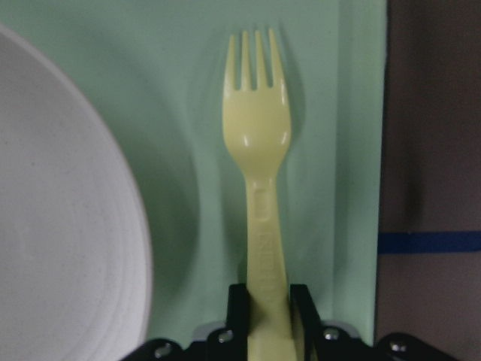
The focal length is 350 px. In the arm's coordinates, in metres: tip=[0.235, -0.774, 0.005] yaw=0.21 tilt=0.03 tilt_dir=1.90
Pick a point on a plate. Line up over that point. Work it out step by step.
Plate: pixel (76, 248)
Spot straight below the gripper: (268, 307)
Gap right in the picture ~ -0.082 m
Gap up in the picture ~ 0.032 m
Picture right, in the arm's axes = (cos(yaw), sin(yaw)) = (cos(0.21), sin(0.21)) = (0.978, 0.208)
Picture up, in the arm's axes = (-sin(yaw), cos(yaw)) = (-0.208, 0.978)
Move = gap right * picture right + gap up * picture up = -0.082 * (0.978, 0.208) + 0.032 * (-0.208, 0.978) = (-0.087, 0.014) m
Goal = tip + move = (0.235, -0.774) + (-0.087, 0.014) = (0.148, -0.760) m
Distance to move = sqrt((-0.087)**2 + 0.014**2) = 0.088 m
Lined up before moving (within 0.02 m)? 0.088 >= 0.02, so no
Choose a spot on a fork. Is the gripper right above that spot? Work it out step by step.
Fork: pixel (256, 114)
Spot straight below the gripper: (268, 307)
Gap right in the picture ~ -0.004 m
Gap up in the picture ~ 0.086 m
Picture right, in the arm's axes = (cos(yaw), sin(yaw)) = (cos(0.21), sin(0.21)) = (0.978, 0.208)
Picture up, in the arm's axes = (-sin(yaw), cos(yaw)) = (-0.208, 0.978)
Move = gap right * picture right + gap up * picture up = -0.004 * (0.978, 0.208) + 0.086 * (-0.208, 0.978) = (-0.022, 0.083) m
Goal = tip + move = (0.235, -0.774) + (-0.022, 0.083) = (0.213, -0.691) m
Distance to move = sqrt((-0.022)**2 + 0.083**2) = 0.086 m
Lined up (within 0.02 m)? 0.086 >= 0.02, so no
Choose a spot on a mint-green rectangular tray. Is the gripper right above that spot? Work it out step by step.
Mint-green rectangular tray: pixel (146, 59)
Spot straight below the gripper: (268, 307)
Gap right in the picture ~ -0.048 m
Gap up in the picture ~ 0.109 m
Picture right, in the arm's axes = (cos(yaw), sin(yaw)) = (cos(0.21), sin(0.21)) = (0.978, 0.208)
Picture up, in the arm's axes = (-sin(yaw), cos(yaw)) = (-0.208, 0.978)
Move = gap right * picture right + gap up * picture up = -0.048 * (0.978, 0.208) + 0.109 * (-0.208, 0.978) = (-0.070, 0.097) m
Goal = tip + move = (0.235, -0.774) + (-0.070, 0.097) = (0.165, -0.677) m
Distance to move = sqrt((-0.070)**2 + 0.097**2) = 0.120 m
Lined up (within 0.02 m)? 0.120 >= 0.02, so no
